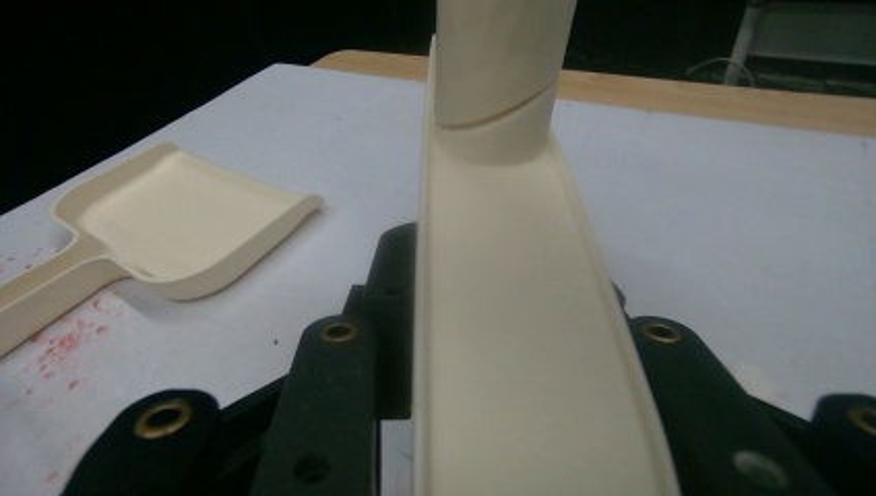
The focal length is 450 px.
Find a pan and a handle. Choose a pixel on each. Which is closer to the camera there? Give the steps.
Pan: at (174, 222), depth: about 29.6 cm
Handle: at (65, 280), depth: about 24.0 cm
Depths: 24.0 < 29.6
Answer: handle
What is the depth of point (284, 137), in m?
0.367
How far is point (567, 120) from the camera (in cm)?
32.7
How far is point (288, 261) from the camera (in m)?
0.254
